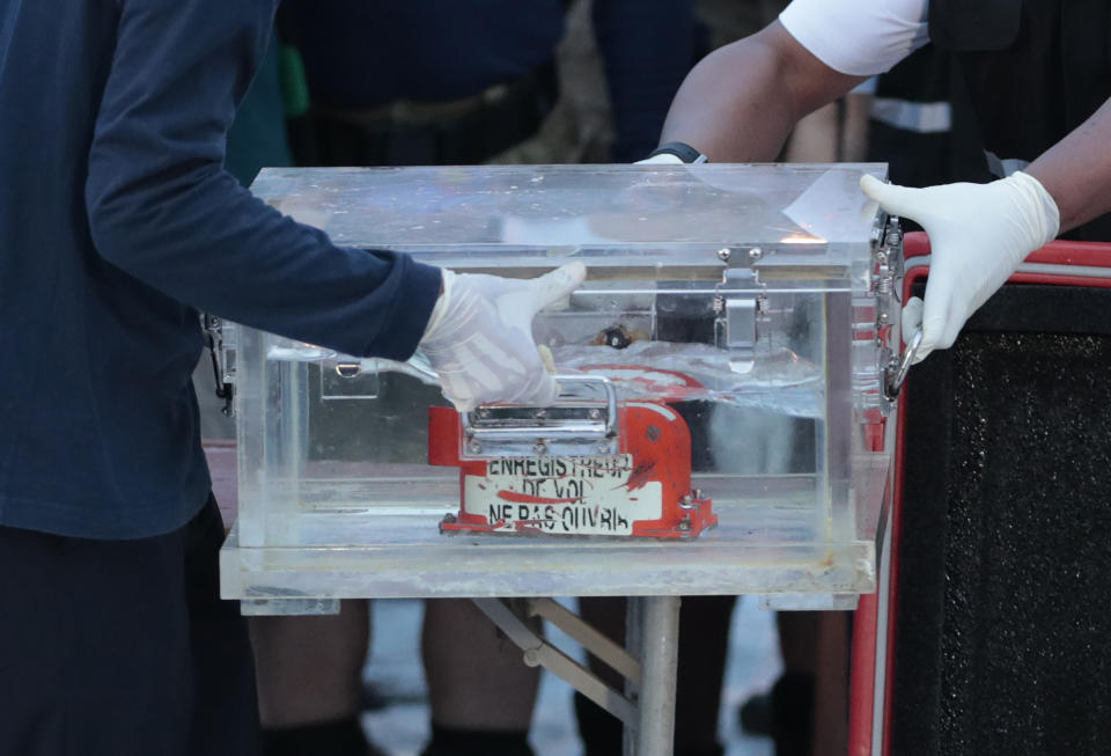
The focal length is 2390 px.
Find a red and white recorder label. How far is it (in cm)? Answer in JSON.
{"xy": [565, 496], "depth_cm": 203.0}
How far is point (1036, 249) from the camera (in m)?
2.243
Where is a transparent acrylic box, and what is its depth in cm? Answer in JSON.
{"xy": [644, 322], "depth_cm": 207.2}
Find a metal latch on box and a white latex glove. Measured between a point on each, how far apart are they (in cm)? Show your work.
Metal latch on box: at (740, 315), depth ≈ 203.5 cm
White latex glove: at (966, 246), depth ≈ 214.0 cm
Difference across the image ≈ 22.1 cm
Depth difference = 214.0 - 203.5 = 10.5 cm
Total distance = √(difference across the image² + depth difference²) = √(22.1² + 10.5²) = 24.5 cm
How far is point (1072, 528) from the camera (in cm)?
228.6
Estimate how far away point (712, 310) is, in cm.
204.5
